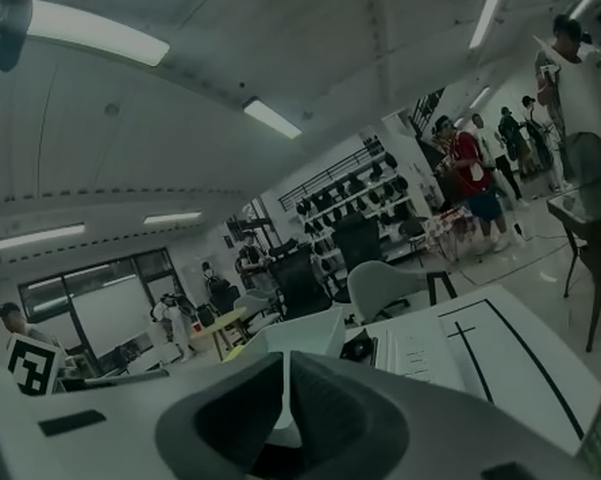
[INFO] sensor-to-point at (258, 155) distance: 3.39 m
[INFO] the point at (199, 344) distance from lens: 2.89 m
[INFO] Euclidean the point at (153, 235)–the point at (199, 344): 2.52 m
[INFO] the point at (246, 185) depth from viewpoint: 4.40 m
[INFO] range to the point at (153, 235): 3.74 m
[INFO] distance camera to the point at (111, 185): 2.02 m
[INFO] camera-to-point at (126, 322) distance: 3.04 m
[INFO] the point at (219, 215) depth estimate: 4.35 m
